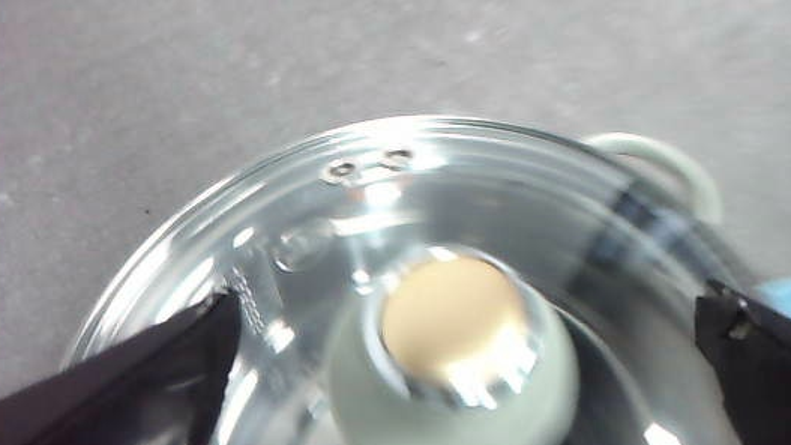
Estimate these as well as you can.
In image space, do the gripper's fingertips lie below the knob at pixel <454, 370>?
no
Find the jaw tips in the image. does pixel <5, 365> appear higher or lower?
lower
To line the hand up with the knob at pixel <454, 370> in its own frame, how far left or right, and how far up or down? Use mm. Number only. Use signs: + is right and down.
(-4, 33)
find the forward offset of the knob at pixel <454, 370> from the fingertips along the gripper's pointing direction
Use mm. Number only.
24
